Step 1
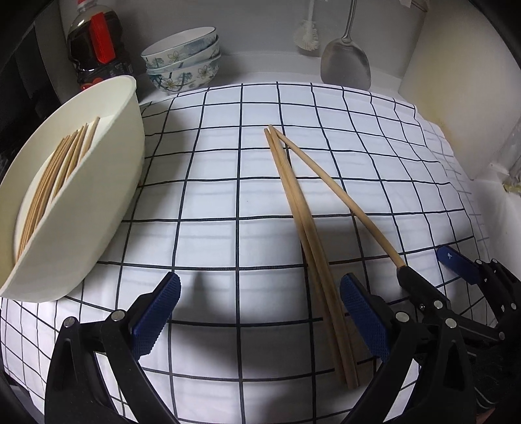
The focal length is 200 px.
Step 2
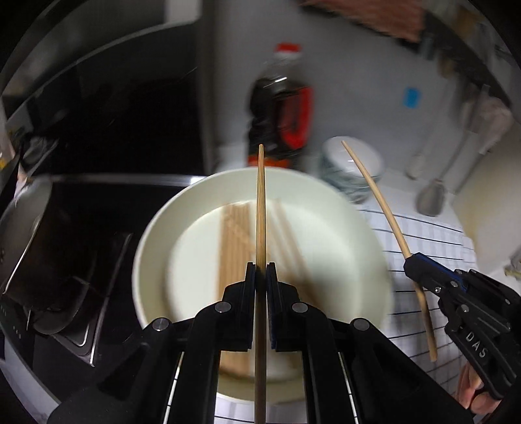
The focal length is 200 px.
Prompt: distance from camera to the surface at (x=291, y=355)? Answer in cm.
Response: 18.5 cm

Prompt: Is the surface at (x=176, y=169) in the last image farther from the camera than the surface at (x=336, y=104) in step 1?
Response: Yes

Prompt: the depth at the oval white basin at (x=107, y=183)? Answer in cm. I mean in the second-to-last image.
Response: 10.6 cm

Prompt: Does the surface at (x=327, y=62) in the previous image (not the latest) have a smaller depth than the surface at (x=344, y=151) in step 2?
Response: Yes

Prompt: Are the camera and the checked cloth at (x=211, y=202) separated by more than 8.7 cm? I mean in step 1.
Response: Yes

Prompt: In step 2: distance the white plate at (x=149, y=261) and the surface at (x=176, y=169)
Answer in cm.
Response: 21.5 cm

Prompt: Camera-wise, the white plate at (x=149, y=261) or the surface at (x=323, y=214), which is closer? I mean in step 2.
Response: The white plate at (x=149, y=261)

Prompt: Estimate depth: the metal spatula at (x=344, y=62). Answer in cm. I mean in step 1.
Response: 22.0 cm

